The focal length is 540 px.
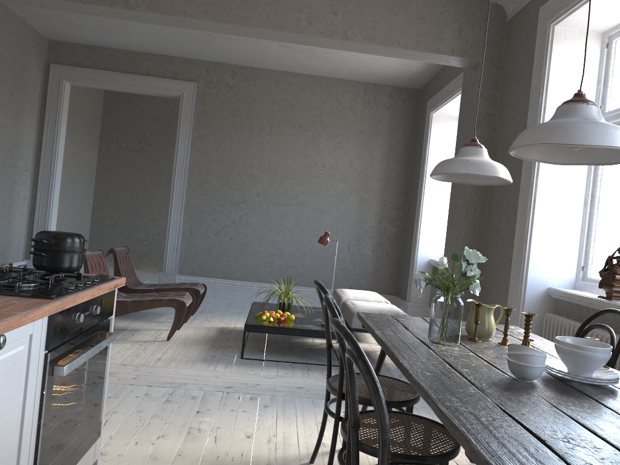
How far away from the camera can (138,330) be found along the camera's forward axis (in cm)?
510

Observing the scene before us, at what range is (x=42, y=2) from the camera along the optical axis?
445 centimetres

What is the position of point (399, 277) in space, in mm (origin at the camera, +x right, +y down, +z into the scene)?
(960, 646, 7781)

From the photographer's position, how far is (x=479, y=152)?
8.06 feet

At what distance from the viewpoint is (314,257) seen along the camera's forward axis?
7.66 meters

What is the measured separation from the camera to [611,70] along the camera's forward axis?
12.4ft

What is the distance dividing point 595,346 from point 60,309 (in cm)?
178

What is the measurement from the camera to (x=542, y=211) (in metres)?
3.85

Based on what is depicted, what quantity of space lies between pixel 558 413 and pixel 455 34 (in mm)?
3964

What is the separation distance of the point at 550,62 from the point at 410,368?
9.74 ft

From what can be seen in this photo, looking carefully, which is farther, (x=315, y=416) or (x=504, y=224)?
(x=504, y=224)

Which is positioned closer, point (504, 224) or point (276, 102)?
point (504, 224)

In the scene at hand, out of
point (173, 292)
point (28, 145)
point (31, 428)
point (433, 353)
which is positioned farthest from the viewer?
point (28, 145)

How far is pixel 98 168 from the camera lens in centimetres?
961

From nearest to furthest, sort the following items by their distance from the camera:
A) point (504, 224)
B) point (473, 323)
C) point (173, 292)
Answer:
point (473, 323)
point (504, 224)
point (173, 292)

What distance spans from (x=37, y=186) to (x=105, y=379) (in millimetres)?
6018

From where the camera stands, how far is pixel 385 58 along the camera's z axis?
6.57m

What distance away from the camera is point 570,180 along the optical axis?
3.86m

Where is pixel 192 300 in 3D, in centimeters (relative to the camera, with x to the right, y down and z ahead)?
(-139, 67, 529)

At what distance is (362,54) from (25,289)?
18.0 feet

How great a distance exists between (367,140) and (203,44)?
256 centimetres

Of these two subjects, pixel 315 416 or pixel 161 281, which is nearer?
pixel 315 416

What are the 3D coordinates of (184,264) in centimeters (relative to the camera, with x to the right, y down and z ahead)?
(-207, 45, 748)
